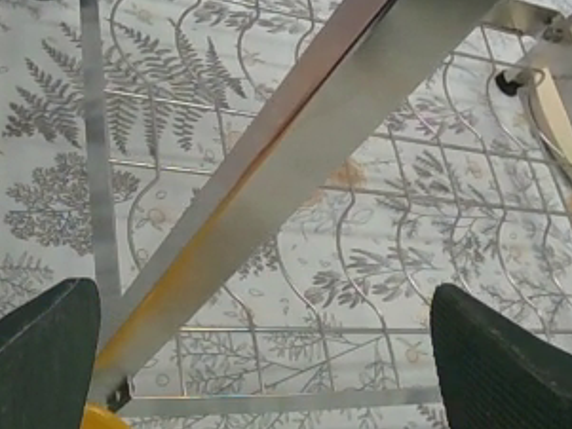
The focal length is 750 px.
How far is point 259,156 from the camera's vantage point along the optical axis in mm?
151

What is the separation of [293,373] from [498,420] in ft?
0.982

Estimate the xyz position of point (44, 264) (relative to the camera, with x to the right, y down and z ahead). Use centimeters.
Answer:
(-11.7, 2.4, 35.9)

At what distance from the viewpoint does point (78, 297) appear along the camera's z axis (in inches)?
5.34

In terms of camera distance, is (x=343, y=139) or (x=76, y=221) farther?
(x=76, y=221)

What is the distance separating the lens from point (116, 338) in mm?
233

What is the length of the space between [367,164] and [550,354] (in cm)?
40.0

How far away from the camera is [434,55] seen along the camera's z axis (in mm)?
129

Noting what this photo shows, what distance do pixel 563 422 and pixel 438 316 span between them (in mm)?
59

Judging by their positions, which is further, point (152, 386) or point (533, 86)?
point (533, 86)

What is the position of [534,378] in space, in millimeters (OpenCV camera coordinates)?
(31, 20, 93)

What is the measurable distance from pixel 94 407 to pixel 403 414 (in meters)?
0.211

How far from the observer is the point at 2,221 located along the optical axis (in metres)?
0.360

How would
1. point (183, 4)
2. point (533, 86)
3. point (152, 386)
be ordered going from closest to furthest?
point (152, 386) < point (183, 4) < point (533, 86)

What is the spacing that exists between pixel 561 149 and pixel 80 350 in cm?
53.5

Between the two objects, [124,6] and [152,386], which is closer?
[152,386]

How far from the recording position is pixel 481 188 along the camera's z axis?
1.784 ft

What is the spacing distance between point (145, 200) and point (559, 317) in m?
0.300

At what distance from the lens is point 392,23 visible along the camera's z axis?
11.9cm

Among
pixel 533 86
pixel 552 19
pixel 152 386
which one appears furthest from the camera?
pixel 533 86

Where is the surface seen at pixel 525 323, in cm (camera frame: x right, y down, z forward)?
(15.9, 7.3, 50.0)

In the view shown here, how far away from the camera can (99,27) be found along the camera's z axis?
0.409 meters

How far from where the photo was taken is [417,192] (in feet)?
1.669
